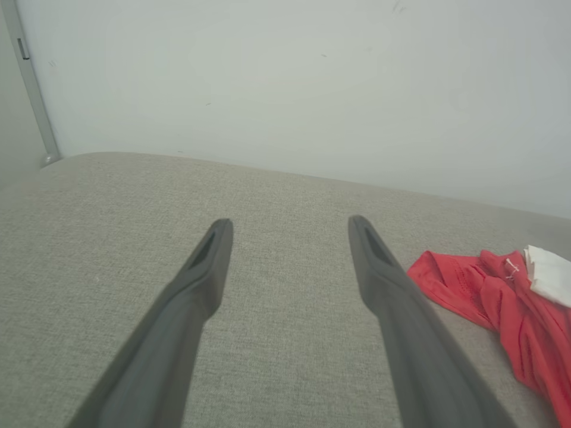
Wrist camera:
Question: I need the actual distance from the pale wall near (342, 89) to pixel (555, 63), not the on-screen one. Answer in a sentence.
Answer: The distance from the pale wall near (342, 89) to pixel (555, 63) is 38.2 cm.

Question: Estimate the distance between the camera and the pale wall near (342, 89). Answer in a sentence.
Answer: The picture puts the pale wall near (342, 89) at a depth of 52.6 cm.

Question: Report the depth value at pixel (385, 263). Answer in a sentence.
Answer: The camera sees pixel (385, 263) at a depth of 8.0 cm.

